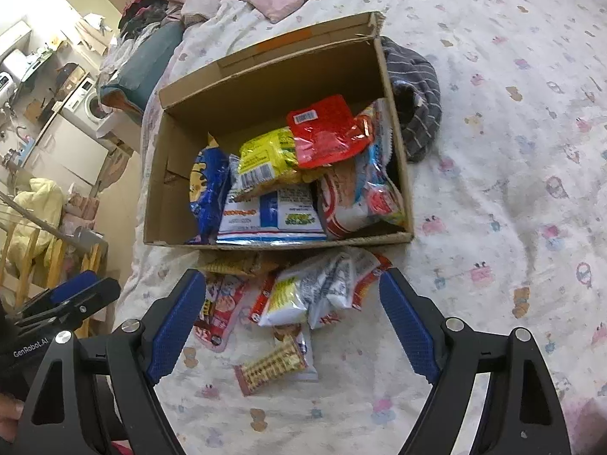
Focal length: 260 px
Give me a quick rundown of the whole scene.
An open cardboard box with colorful packaged goods sits on a pale sheet printed with small cartoon figures, and more packets lie loose in front of it. A dark striped cloth is beside the box. A cluttered room shows in the upper left, and black gripper fingers with blue pads reach in from the bottom.
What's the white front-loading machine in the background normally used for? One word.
Laundry
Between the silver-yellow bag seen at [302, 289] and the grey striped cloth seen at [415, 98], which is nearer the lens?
the silver-yellow bag
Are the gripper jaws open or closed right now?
Open, nothing held
